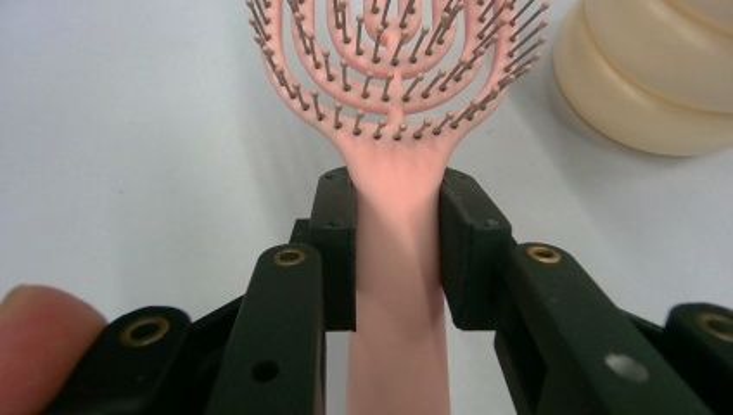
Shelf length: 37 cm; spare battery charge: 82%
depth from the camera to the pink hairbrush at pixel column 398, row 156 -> about 3.6 inches
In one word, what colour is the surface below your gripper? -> White
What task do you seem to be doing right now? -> I seem to be gripping a hairbrush by its handle, perhaps to pick it up or put it down.
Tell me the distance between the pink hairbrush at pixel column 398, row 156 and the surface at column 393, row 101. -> about 0.5 inches
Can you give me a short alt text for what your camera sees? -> A black gripper holds a pink hairbrush by the handle above a pale surface, with a cream-coloured rounded object nearby.
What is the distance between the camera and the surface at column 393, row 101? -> about 3.3 inches
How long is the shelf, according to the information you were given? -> The shelf is 37 cm long.
